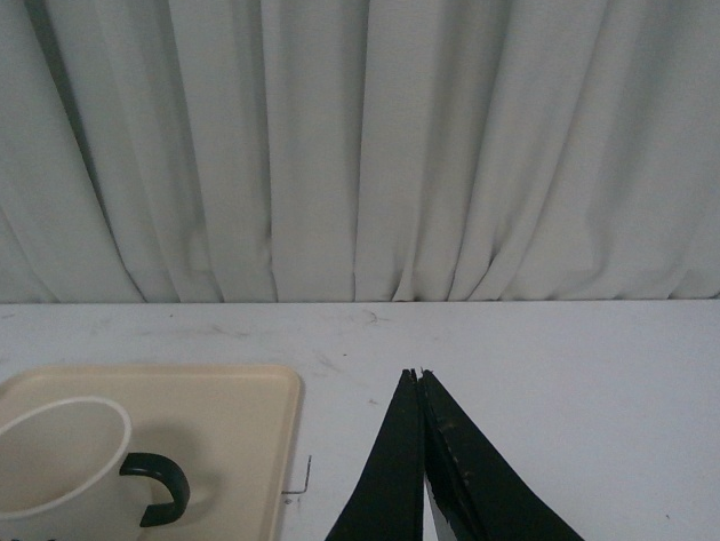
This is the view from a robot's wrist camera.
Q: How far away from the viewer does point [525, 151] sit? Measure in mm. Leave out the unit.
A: 469
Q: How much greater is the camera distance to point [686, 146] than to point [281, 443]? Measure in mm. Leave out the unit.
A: 67
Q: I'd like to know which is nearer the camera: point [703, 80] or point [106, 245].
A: point [703, 80]
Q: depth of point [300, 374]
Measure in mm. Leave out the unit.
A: 488
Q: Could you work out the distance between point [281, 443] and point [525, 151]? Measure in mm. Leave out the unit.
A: 372
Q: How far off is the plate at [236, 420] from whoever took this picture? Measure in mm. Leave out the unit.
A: 431
